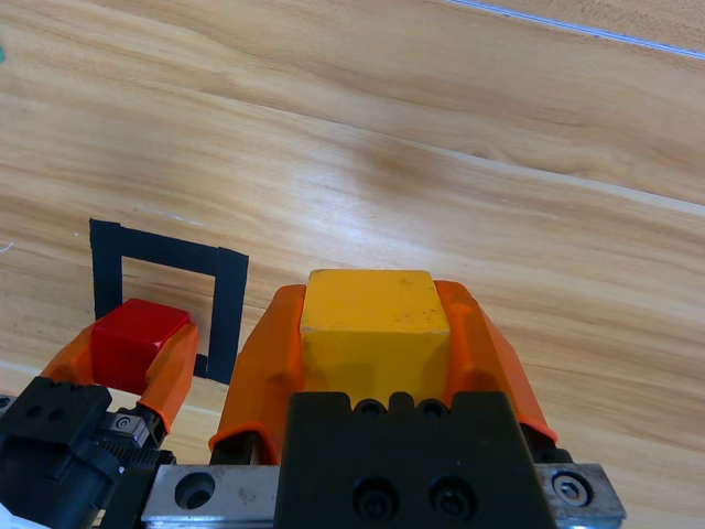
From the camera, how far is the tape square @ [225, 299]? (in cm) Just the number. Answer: 27.9
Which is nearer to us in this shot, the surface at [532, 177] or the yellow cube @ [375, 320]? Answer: yellow cube @ [375, 320]
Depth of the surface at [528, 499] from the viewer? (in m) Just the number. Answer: 0.063
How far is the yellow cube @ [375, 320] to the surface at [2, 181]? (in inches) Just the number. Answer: 10.7
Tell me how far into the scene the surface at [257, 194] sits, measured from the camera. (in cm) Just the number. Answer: 24.9
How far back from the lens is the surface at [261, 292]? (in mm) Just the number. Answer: 275
